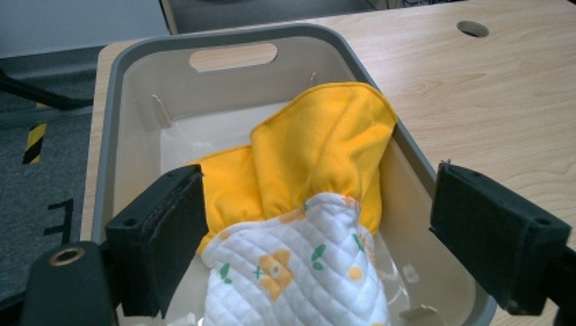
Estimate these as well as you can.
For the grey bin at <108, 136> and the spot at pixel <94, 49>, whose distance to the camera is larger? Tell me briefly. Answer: The spot at pixel <94, 49> is further away.
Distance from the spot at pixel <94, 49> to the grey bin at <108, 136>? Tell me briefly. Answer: roughly 138 centimetres
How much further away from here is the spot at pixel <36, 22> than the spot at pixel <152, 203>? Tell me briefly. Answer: It's 106 centimetres deeper.
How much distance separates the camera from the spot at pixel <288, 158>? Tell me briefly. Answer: Maybe 21 centimetres.
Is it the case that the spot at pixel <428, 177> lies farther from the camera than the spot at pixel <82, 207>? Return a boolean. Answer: False
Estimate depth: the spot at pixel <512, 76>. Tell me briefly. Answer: That's 39 centimetres.
